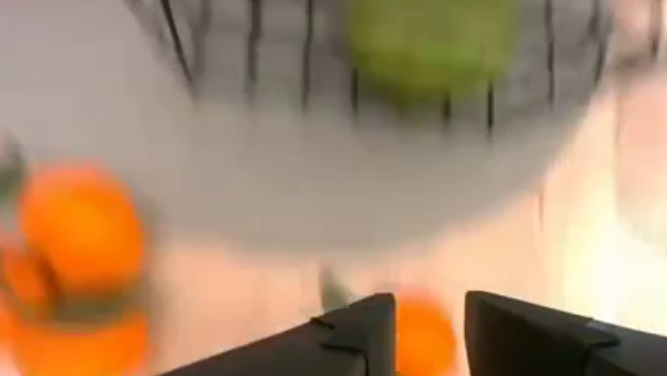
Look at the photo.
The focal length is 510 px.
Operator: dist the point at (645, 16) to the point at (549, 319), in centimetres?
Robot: 35.9cm
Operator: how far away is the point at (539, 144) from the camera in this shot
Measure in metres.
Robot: 0.289m
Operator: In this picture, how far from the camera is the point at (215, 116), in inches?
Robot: 9.7in
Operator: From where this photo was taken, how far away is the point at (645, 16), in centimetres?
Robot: 34.4cm
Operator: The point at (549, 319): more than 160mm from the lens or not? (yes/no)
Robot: no
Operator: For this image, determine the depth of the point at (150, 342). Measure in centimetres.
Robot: 21.1cm
